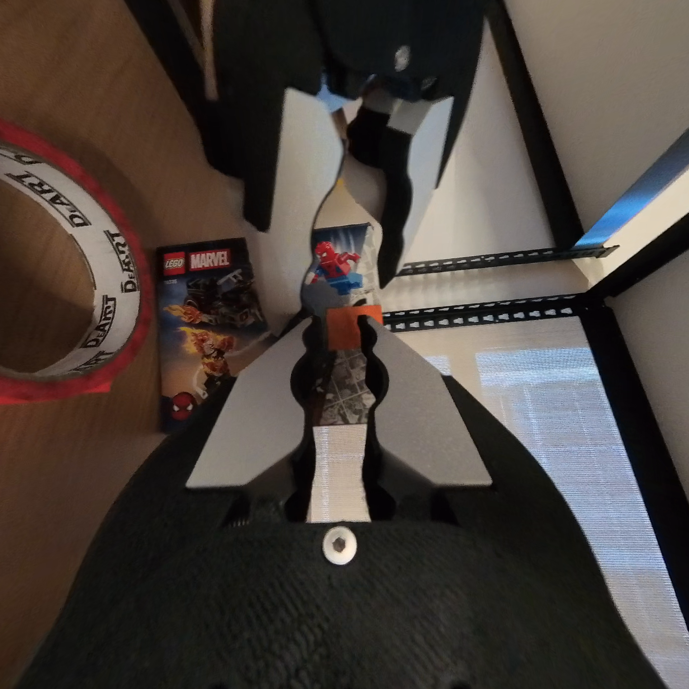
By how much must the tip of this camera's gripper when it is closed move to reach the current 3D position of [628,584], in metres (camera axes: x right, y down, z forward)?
(0.429, 0.373, 0.281)

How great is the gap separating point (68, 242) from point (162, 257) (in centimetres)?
5.3

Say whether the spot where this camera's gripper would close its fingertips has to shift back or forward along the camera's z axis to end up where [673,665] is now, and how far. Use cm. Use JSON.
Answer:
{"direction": "forward", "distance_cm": 24.7}

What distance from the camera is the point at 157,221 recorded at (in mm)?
197

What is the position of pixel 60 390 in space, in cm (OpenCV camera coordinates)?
(-10.5, 1.7, 10.6)

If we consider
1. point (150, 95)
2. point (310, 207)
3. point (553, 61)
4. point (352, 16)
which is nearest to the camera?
point (352, 16)

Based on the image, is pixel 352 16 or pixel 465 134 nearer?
pixel 352 16

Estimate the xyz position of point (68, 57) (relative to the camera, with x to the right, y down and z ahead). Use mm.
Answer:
(-138, -144, 145)

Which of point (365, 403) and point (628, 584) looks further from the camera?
point (628, 584)

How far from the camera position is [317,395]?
175 millimetres

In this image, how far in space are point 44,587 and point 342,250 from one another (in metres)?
0.206

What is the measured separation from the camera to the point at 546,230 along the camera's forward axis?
646 mm

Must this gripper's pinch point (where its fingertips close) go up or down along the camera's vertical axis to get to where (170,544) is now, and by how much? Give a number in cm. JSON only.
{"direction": "down", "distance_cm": 5.0}

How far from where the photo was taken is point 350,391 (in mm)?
174

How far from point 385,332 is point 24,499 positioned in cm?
15.6

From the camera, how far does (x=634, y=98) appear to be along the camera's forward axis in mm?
452

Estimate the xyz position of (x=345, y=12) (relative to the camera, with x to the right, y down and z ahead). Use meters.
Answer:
(0.000, -0.085, 0.074)

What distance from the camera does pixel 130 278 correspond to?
14.8 cm

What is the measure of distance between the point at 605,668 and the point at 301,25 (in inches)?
5.34

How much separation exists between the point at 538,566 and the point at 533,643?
0.044 ft

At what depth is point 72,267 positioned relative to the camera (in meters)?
0.141

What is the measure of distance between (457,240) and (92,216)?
2.246ft

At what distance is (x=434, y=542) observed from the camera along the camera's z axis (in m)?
0.051

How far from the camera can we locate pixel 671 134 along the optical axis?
1.303ft

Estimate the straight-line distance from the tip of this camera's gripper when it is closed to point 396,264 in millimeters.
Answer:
52

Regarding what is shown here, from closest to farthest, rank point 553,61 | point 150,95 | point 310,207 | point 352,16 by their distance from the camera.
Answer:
point 352,16 → point 310,207 → point 150,95 → point 553,61
